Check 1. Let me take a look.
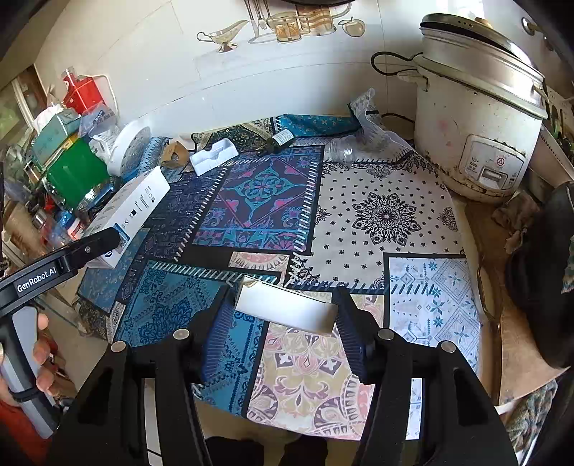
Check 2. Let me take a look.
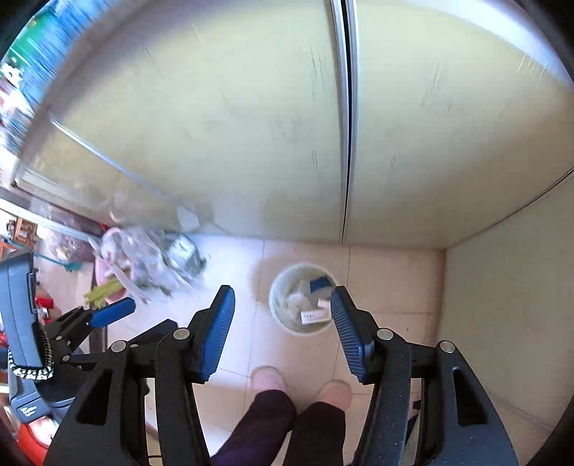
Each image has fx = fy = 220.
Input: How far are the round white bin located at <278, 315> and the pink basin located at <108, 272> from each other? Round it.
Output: 0.76 metres.
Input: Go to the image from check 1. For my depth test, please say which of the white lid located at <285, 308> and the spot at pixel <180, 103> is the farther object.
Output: The spot at pixel <180, 103>.
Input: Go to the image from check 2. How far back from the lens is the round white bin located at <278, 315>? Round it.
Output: 0.52 metres.
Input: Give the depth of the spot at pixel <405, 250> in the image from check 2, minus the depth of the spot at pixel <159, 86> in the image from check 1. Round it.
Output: 0.16 metres.
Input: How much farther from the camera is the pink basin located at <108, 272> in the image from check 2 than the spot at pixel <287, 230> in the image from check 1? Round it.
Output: 0.41 metres.
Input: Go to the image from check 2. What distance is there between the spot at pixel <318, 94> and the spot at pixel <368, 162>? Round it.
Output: 0.10 metres.
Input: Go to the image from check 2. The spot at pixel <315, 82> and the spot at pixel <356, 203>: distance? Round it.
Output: 0.22 metres.
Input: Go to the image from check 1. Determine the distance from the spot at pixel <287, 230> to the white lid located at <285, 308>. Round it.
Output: 0.21 metres.
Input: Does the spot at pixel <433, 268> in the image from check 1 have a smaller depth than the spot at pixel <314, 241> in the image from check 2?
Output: Yes.
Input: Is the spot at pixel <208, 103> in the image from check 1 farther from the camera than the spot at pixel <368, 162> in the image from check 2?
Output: Yes.
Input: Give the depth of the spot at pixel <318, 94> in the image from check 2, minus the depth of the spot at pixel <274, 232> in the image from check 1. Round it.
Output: -0.19 metres.
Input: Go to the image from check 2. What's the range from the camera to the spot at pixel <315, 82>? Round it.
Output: 0.12 metres.
